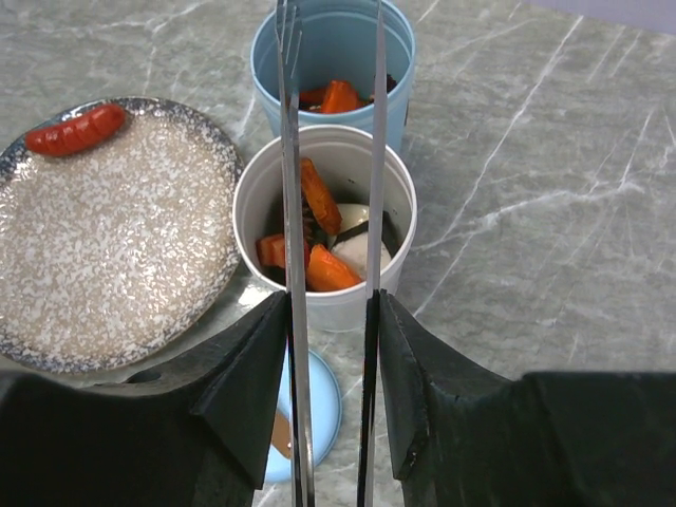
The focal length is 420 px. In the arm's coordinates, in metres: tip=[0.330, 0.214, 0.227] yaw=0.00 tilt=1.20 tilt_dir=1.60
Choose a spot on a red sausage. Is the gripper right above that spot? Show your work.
Red sausage: pixel (67, 137)
Going straight down, the gripper lands at: (356, 354)
Gap right in the picture ≈ -0.277 m
Gap up in the picture ≈ 0.197 m
Picture right, in the arm's axes = (cos(yaw), sin(yaw)) = (cos(0.00), sin(0.00)) = (1.000, 0.000)
Picture up, in the arm's axes = (-sin(yaw), cos(yaw)) = (0.000, 1.000)
Move = gap right × picture right + gap up × picture up = -0.277 × (1.000, 0.000) + 0.197 × (0.000, 1.000) = (-0.277, 0.197) m
New position = tip + move = (0.330, 0.214) + (-0.277, 0.197) = (0.053, 0.411) m
Length of the move = √((-0.277)² + 0.197²) = 0.340 m
Lined up (within 0.02 m)? 0.340 ≥ 0.02, so no
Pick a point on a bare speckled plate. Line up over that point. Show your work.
Bare speckled plate: pixel (118, 247)
Going straight down, the gripper lands at: (356, 354)
Gap right in the picture ≈ -0.221 m
Gap up in the picture ≈ 0.094 m
Picture right, in the arm's axes = (cos(yaw), sin(yaw)) = (cos(0.00), sin(0.00)) = (1.000, 0.000)
Picture up, in the arm's axes = (-sin(yaw), cos(yaw)) = (0.000, 1.000)
Move = gap right × picture right + gap up × picture up = -0.221 × (1.000, 0.000) + 0.094 × (0.000, 1.000) = (-0.221, 0.094) m
New position = tip + move = (0.330, 0.214) + (-0.221, 0.094) = (0.109, 0.308) m
Length of the move = √((-0.221)² + 0.094²) = 0.240 m
Lined up before moving (within 0.02 m)? 0.240 ≥ 0.02, so no
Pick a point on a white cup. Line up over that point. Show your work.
White cup: pixel (339, 148)
Going straight down, the gripper lands at: (356, 354)
Gap right in the picture ≈ -0.005 m
Gap up in the picture ≈ 0.115 m
Picture right, in the arm's axes = (cos(yaw), sin(yaw)) = (cos(0.00), sin(0.00)) = (1.000, 0.000)
Picture up, in the arm's axes = (-sin(yaw), cos(yaw)) = (0.000, 1.000)
Move = gap right × picture right + gap up × picture up = -0.005 × (1.000, 0.000) + 0.115 × (0.000, 1.000) = (-0.005, 0.115) m
New position = tip + move = (0.330, 0.214) + (-0.005, 0.115) = (0.325, 0.329) m
Length of the move = √((-0.005)² + 0.115²) = 0.115 m
Lined up before moving (within 0.02 m)? 0.115 ≥ 0.02, so no
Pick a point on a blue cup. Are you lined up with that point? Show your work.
Blue cup: pixel (339, 26)
Going straight down, the gripper lands at: (356, 354)
Gap right in the picture ≈ -0.007 m
Gap up in the picture ≈ 0.224 m
Picture right, in the arm's axes = (cos(yaw), sin(yaw)) = (cos(0.00), sin(0.00)) = (1.000, 0.000)
Picture up, in the arm's axes = (-sin(yaw), cos(yaw)) = (0.000, 1.000)
Move = gap right × picture right + gap up × picture up = -0.007 × (1.000, 0.000) + 0.224 × (0.000, 1.000) = (-0.007, 0.224) m
New position = tip + move = (0.330, 0.214) + (-0.007, 0.224) = (0.323, 0.438) m
Length of the move = √((-0.007)² + 0.224²) = 0.224 m
Lined up (within 0.02 m)? 0.224 ≥ 0.02, so no
